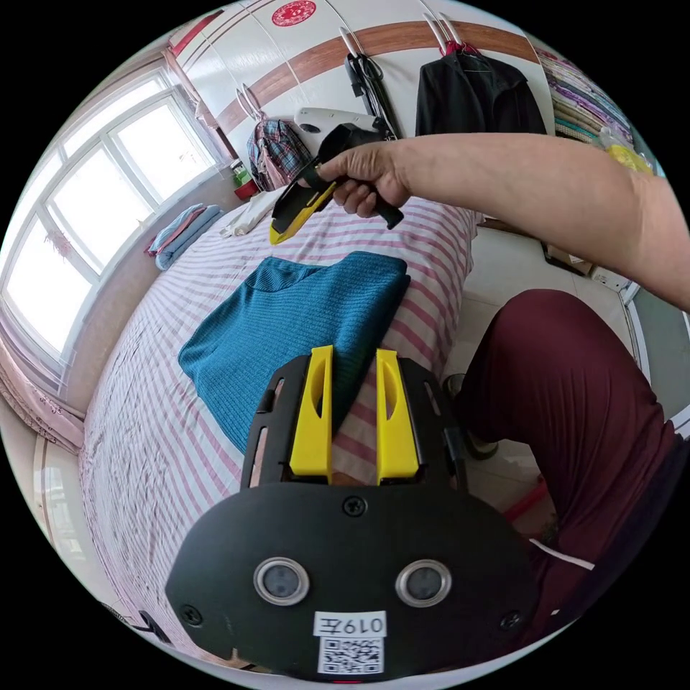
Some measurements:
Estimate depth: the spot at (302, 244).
Depth: 45.3 cm.
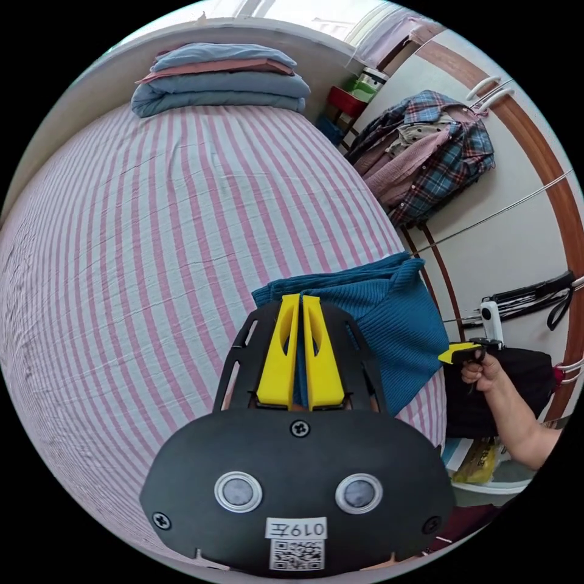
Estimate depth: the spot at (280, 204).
Depth: 31.0 cm.
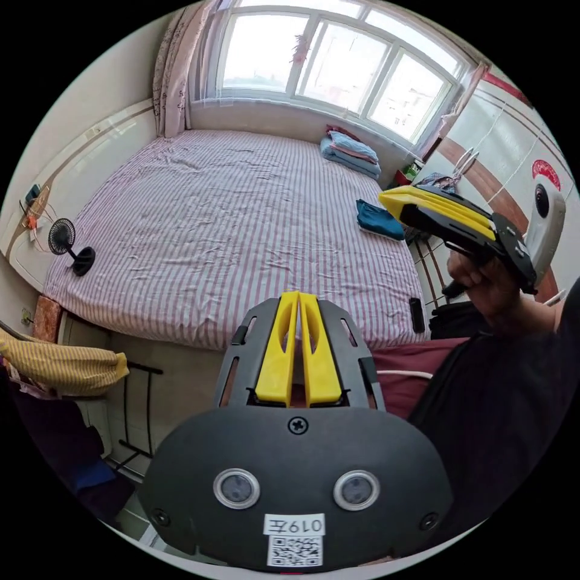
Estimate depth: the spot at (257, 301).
Depth: 66.5 cm.
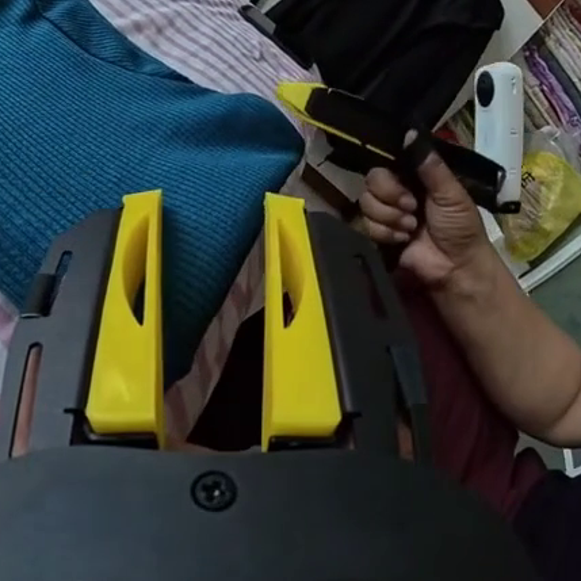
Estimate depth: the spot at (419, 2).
Depth: 113.6 cm.
